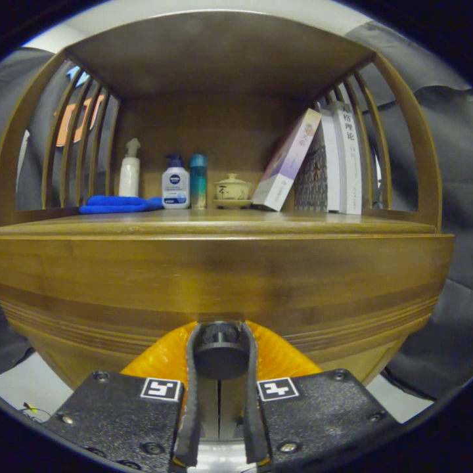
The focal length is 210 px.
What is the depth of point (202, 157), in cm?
44.9
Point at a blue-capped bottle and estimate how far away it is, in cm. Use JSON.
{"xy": [175, 183], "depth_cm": 43.9}
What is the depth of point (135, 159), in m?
0.436
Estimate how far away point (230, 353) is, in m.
0.110
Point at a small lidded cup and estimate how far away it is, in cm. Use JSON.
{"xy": [232, 189], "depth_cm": 41.1}
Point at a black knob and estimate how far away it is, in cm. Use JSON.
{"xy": [220, 355], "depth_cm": 11.0}
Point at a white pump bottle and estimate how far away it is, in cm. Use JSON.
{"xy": [130, 171], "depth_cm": 43.6}
